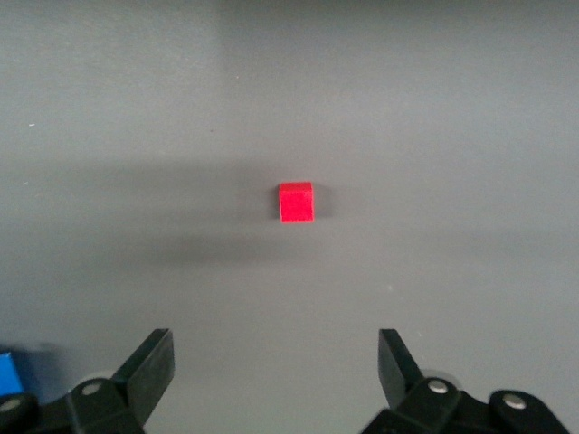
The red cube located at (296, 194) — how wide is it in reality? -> Best guess: 0.035 metres.
